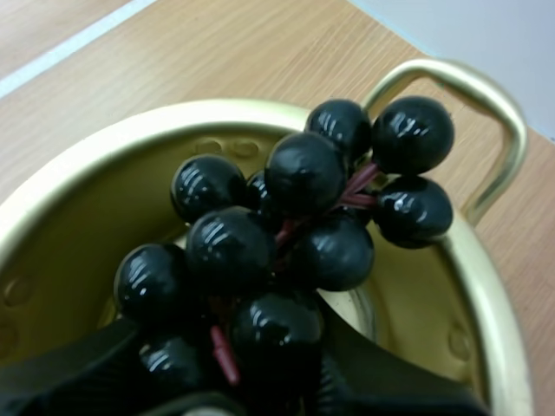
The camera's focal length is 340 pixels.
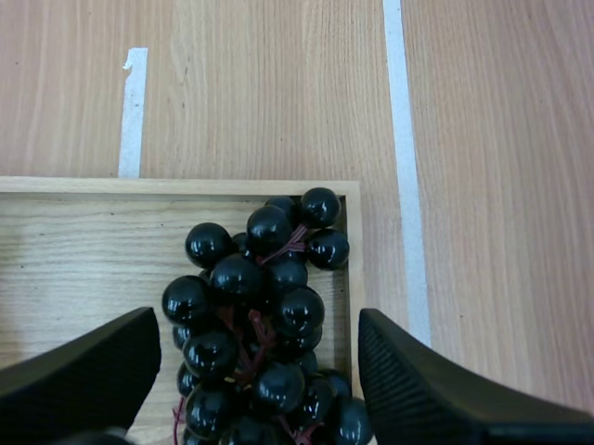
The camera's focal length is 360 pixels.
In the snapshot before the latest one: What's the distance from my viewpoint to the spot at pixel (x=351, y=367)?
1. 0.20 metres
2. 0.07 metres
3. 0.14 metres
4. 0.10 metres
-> 2
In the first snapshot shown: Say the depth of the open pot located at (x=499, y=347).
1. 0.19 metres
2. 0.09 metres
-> 2
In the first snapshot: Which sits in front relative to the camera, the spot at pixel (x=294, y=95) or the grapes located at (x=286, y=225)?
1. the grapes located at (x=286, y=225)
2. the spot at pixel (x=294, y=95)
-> 1
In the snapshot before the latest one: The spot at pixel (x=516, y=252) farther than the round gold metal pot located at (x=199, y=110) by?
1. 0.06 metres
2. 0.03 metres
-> 1
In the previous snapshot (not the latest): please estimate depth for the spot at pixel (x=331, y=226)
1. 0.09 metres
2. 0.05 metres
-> 1
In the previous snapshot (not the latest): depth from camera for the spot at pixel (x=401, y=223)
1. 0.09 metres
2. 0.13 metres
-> 1
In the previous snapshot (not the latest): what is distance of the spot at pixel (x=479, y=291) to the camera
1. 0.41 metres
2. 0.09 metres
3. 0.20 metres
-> 2
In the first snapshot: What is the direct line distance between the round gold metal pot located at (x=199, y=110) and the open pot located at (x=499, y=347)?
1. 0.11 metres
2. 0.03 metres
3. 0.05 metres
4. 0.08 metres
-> 1
